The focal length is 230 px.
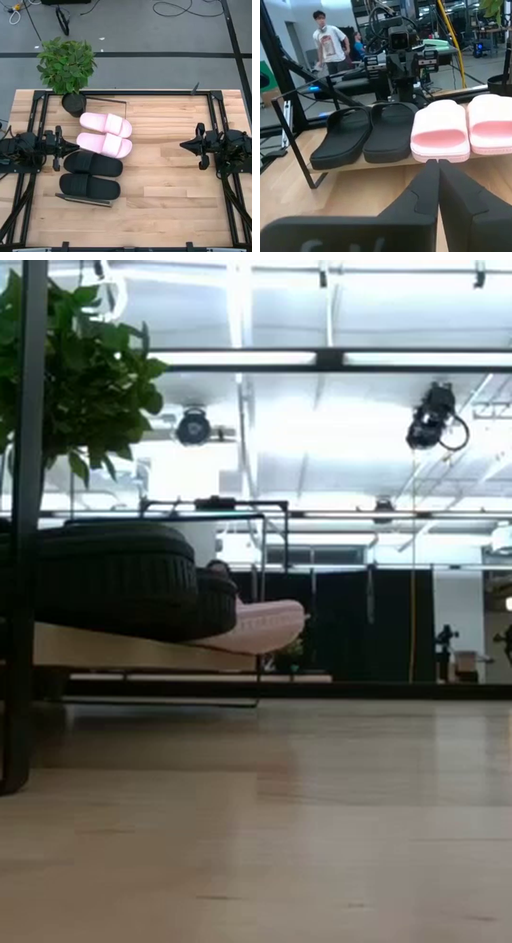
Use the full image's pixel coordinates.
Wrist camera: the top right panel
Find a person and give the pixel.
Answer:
(329, 42)

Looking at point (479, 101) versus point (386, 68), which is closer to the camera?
point (479, 101)

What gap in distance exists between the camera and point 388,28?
57.7 cm

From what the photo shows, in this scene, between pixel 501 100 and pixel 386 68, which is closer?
pixel 501 100

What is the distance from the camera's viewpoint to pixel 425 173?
86mm

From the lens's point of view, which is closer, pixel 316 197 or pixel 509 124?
pixel 509 124

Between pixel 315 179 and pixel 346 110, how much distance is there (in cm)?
17.5

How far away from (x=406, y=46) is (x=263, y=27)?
411mm

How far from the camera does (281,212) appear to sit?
1.339 feet

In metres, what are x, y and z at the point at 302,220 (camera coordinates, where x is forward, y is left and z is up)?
(0.037, 0.012, -0.015)

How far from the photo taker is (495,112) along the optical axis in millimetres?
357

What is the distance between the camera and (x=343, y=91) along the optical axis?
3.780 feet

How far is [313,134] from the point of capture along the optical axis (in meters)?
0.736

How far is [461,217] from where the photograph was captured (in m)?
0.068

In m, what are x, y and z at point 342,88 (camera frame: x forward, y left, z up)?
(1.142, 0.202, 0.184)

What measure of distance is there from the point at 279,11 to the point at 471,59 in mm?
4573

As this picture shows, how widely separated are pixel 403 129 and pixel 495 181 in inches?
7.49

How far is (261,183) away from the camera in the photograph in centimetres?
52.4
